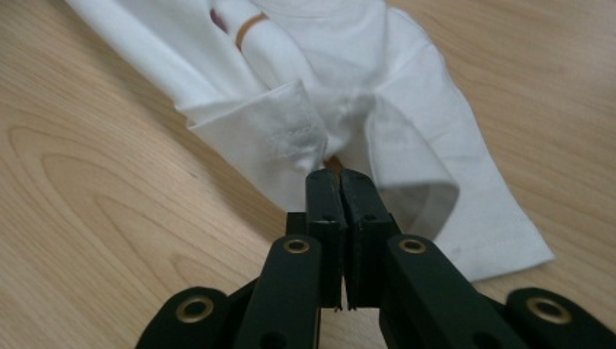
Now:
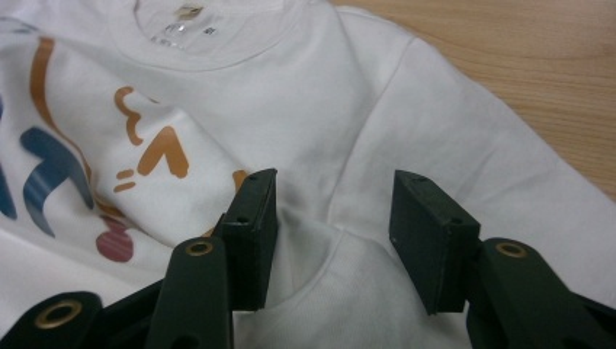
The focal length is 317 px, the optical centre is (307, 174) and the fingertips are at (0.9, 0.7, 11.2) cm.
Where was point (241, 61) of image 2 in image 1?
[307, 17]
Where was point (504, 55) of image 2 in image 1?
[495, 56]
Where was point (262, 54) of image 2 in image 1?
[323, 18]
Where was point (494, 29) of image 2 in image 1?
[493, 38]
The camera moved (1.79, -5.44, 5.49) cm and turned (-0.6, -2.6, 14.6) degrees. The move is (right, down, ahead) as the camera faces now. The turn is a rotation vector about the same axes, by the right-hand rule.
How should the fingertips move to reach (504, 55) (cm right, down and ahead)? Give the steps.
Same point in image 1: (495, 56)
Lens distortion: small
With the camera's turn undone = (495, 56) rotated by (0.6, 2.6, -14.6) degrees = (478, 2)
Shift in y = 2 - 55 = -53 px
Pixels from centre = 2 - 174 = -172 px
Depth = (focal length * move down - pixels from centre * move ahead) / shift = (317 * (-5.44) - (-172) * 5.49) / (-53) = (-1724.48 - (-944.28)) / (-53) = -780.2 / (-53) = 14.7 cm
Right of the camera = (x - centre x) * depth / focal length = (504 - 307) * 14.7 / 317 = 9.1 cm
Down from the camera = (y - centre y) * depth / focal length = (55 - 174) * 14.7 / 317 = -5.5 cm
Offset = (right, down, depth) - fingertips = (9.1, -5.5, 14.7) - (0.9, 0.7, 11.2) = (8.2, -6.2, 3.5) cm
Between the fingers? no
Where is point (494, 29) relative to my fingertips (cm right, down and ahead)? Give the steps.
Same point in image 1: (493, 38)
Lens distortion: small
With the camera's turn undone = (493, 38) rotated by (0.6, 2.6, -14.6) degrees = (471, -15)
Shift in y = -15 - 29 = -44 px
Pixels from centre = -15 - 174 = -189 px
Depth = (focal length * move down - pixels from centre * move ahead) / shift = (317 * (-5.44) - (-189) * 5.49) / (-44) = (-1724.48 - (-1037.61)) / (-44) = -686.87 / (-44) = 15.6 cm
Right of the camera: about 9.4 cm
Down from the camera: about -7.1 cm
Offset = (right, down, depth) - fingertips = (9.4, -7.1, 15.6) - (0.9, 0.7, 11.2) = (8.5, -7.8, 4.4) cm
Between the fingers? no
